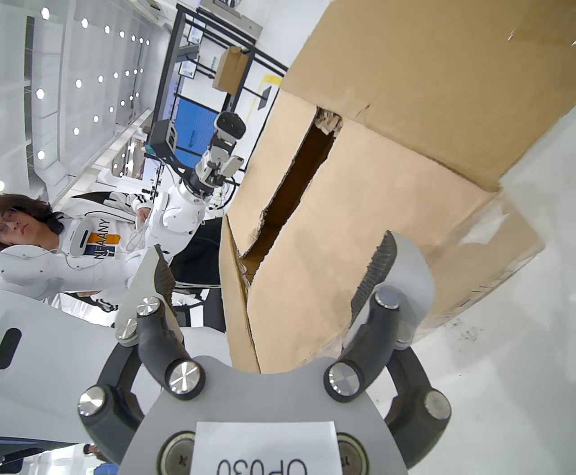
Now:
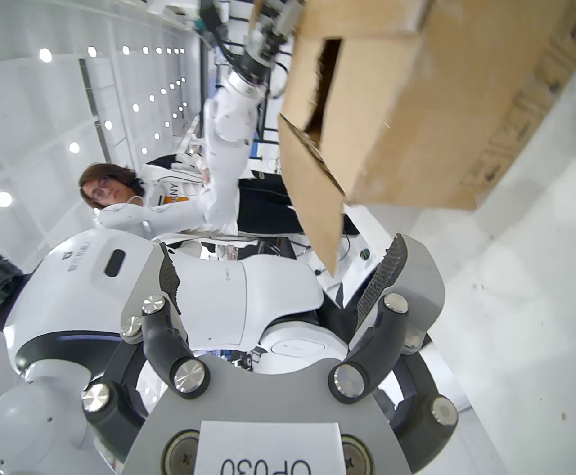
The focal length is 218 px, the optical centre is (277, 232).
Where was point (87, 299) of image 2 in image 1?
out of view
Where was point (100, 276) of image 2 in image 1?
out of view
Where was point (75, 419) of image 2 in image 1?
out of view
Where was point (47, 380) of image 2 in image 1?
out of view
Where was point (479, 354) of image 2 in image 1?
out of view
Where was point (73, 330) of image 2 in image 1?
out of view
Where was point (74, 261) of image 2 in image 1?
out of view
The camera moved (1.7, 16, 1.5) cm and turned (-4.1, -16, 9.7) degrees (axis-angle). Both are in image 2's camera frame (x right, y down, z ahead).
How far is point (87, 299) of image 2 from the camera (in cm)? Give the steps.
In image 1: out of view, so can't triangulate
Depth: about 35.5 cm
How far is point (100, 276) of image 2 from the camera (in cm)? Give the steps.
In image 1: out of view, so can't triangulate
Depth: about 37.9 cm
